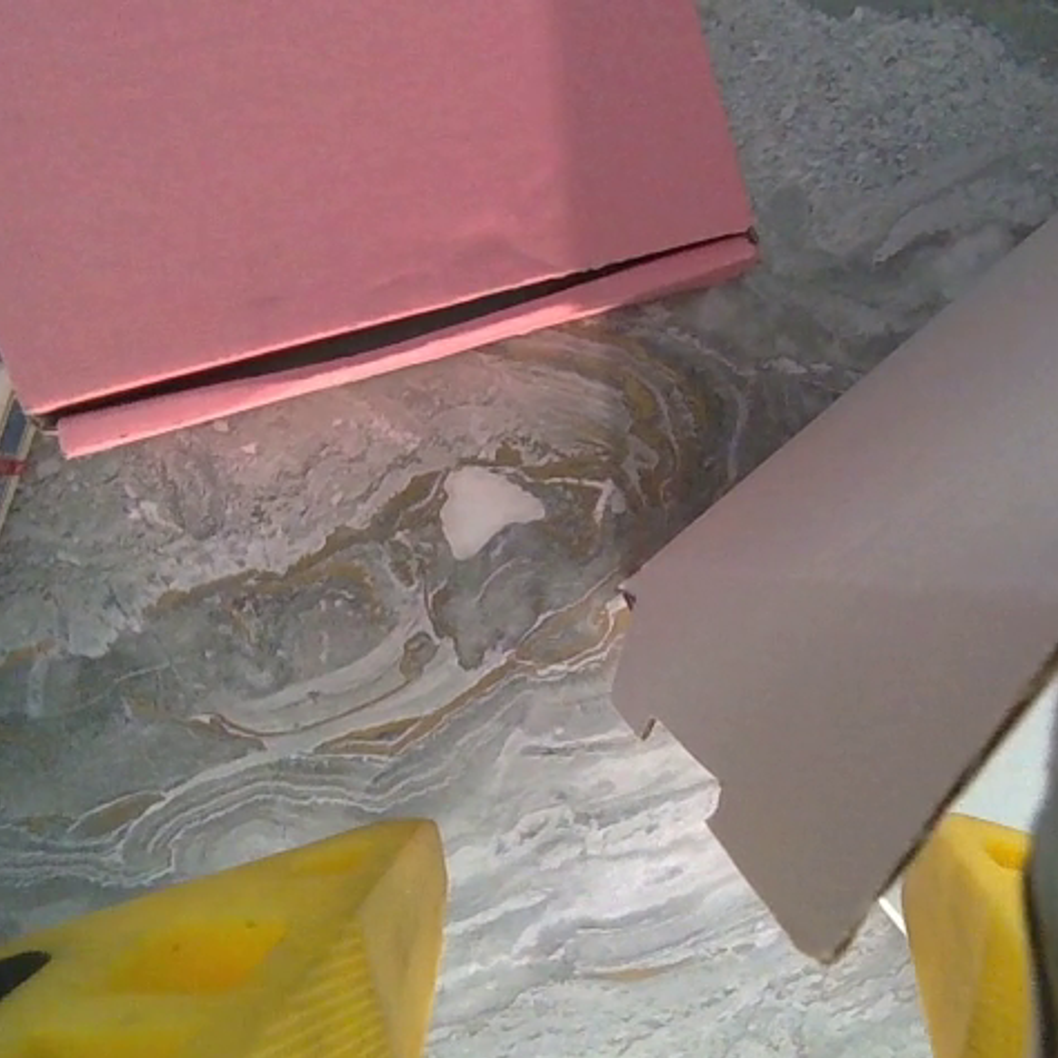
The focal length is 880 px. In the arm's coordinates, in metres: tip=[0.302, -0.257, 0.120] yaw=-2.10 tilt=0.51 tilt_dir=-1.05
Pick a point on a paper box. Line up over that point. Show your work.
Paper box: at (217, 206)
Spot straight below the gripper: (544, 690)
Error right in the picture ≈ -0.058 m
Error up in the picture ≈ 0.090 m
Picture right, in the arm's axes = (cos(yaw), sin(yaw)) = (cos(-2.10), sin(-2.10)) = (-0.505, -0.863)
Picture up, in the arm's axes = (-sin(yaw), cos(yaw)) = (0.863, -0.505)
Move = error right × picture right + error up × picture up = -0.058 × (-0.505, -0.863) + 0.090 × (0.863, -0.505) = (0.107, 0.005) m
Goal = tip + move = (0.302, -0.257) + (0.107, 0.005) = (0.409, -0.252) m
Length of the move = √(0.107² + 0.005²) = 0.107 m
Lined up to begin with (within 0.02 m)? 0.107 ≥ 0.02, so no
